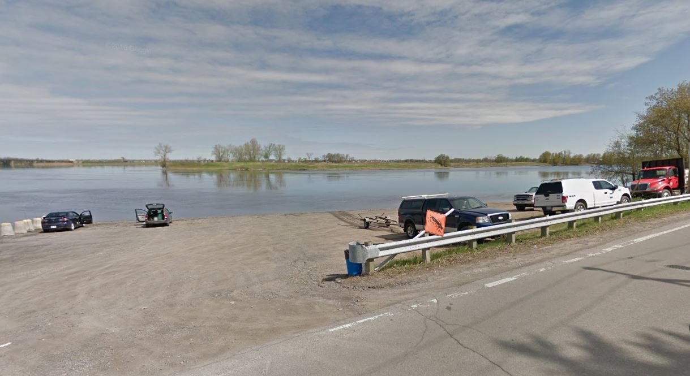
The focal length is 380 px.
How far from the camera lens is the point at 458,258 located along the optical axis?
9258 millimetres

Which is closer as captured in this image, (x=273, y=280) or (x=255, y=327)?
(x=255, y=327)

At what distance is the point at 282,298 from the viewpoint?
24.0 ft

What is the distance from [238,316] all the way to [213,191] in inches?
2546

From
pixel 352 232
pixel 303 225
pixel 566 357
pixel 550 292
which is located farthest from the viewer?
pixel 303 225

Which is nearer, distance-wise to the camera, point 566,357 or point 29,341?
point 566,357

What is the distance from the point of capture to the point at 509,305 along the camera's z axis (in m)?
5.85

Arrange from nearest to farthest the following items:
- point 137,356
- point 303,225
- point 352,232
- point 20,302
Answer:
point 137,356 → point 20,302 → point 352,232 → point 303,225

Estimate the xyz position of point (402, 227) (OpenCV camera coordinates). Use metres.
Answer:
(2.70, 1.85, 17.70)

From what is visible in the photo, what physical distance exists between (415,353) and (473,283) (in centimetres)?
313

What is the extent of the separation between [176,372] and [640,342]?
539 cm

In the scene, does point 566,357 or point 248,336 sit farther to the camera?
point 248,336

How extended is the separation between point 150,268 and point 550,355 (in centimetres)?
1110

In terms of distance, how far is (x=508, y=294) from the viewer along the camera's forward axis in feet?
20.9

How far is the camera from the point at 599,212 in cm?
1390

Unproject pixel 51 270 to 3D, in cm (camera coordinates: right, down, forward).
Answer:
(-942, 266, 1216)

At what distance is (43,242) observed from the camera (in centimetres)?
2058

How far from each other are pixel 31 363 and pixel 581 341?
272 inches

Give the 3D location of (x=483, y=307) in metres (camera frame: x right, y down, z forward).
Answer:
(2.13, 1.84, 5.84)

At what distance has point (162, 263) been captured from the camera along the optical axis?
12.4 meters

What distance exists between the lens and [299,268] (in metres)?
10.7

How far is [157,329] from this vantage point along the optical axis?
5.94 m

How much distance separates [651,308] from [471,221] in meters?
7.46
